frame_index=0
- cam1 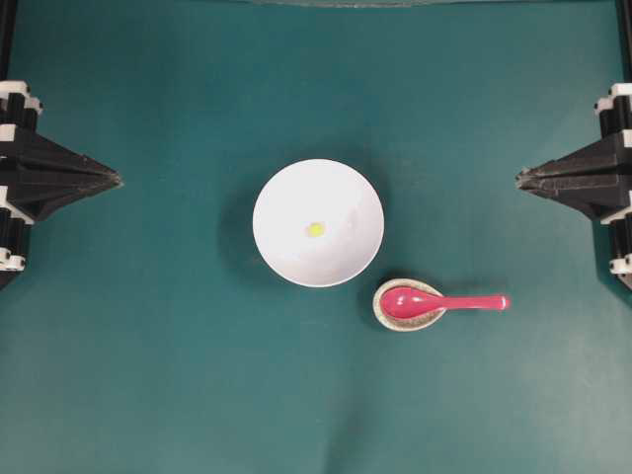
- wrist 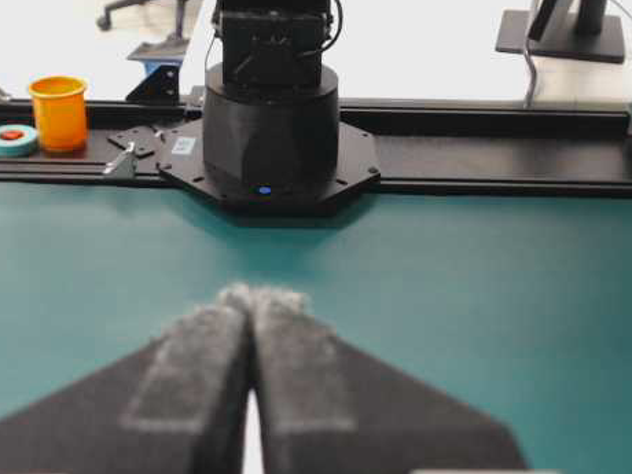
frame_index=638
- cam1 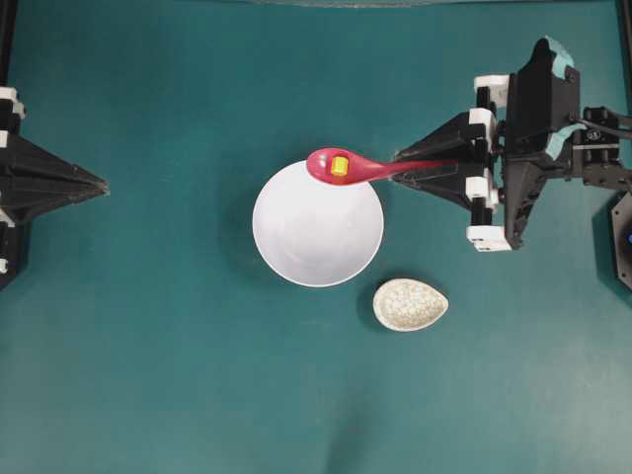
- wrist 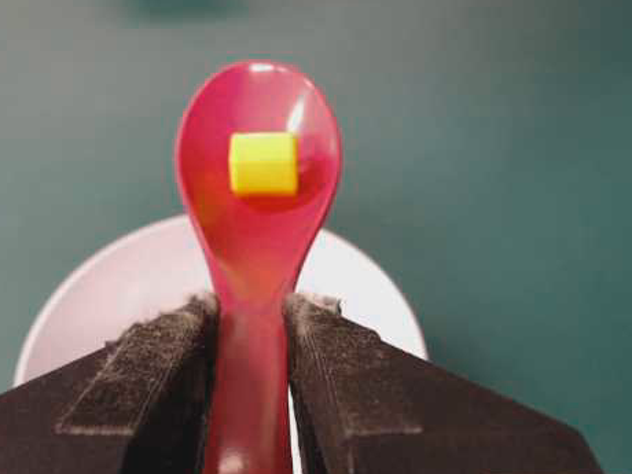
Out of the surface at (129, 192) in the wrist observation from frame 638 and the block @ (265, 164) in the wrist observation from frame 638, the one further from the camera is the surface at (129, 192) in the wrist observation from frame 638.
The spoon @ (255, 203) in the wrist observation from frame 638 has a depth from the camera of 17.6 cm.
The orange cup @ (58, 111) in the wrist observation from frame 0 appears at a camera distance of 87.1 cm.
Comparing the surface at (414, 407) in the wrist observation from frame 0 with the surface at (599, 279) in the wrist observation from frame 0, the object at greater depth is the surface at (599, 279) in the wrist observation from frame 0.
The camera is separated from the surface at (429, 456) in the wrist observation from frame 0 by 8.5 cm.
